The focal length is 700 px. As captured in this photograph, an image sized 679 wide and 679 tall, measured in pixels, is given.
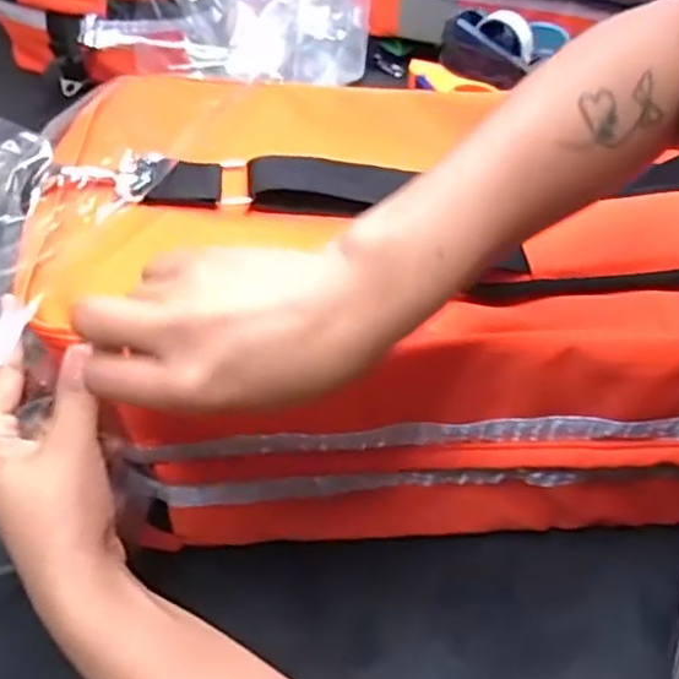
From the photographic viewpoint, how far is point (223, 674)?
31.1 centimetres

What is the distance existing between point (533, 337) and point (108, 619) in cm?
24.8

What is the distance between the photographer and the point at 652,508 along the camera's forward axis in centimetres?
50.8

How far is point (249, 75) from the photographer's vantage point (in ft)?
3.254

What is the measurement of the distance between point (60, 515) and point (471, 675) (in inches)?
11.79

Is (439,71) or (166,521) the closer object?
(166,521)

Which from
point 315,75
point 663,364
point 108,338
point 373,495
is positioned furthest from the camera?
point 315,75

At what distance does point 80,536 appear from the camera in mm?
323

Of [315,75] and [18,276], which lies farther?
[315,75]

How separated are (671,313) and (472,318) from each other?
0.125m

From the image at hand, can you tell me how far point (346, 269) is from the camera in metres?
0.277

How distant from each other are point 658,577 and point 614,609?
4.1cm

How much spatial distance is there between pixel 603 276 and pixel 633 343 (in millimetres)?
62

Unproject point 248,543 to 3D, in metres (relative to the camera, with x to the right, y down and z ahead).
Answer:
(-0.064, 0.145, 0.522)

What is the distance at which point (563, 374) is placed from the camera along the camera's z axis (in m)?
0.396

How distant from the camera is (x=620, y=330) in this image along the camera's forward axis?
39.2 centimetres

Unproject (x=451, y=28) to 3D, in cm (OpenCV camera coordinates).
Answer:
(15.3, -42.1, 92.0)

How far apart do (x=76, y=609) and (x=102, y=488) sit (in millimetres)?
53

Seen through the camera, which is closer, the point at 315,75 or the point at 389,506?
the point at 389,506

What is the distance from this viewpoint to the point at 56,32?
0.949 m

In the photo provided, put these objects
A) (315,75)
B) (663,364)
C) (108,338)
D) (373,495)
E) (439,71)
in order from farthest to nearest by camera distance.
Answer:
1. (315,75)
2. (439,71)
3. (373,495)
4. (663,364)
5. (108,338)

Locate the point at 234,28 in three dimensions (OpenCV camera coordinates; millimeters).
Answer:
(-145, -437, 975)

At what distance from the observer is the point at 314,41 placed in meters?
0.938
